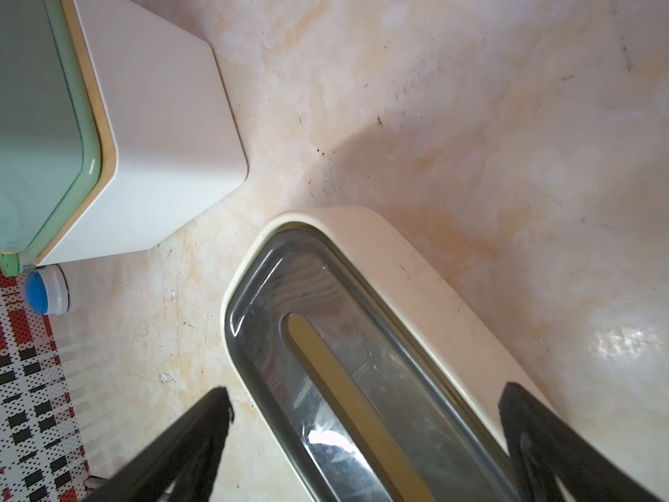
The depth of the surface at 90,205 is 21.0 centimeters.
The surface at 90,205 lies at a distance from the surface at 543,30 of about 29.2 centimeters.
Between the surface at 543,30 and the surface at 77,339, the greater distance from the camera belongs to the surface at 77,339.
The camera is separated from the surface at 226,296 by 18.1 centimeters.
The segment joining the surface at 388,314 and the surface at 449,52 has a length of 14.3 centimeters.
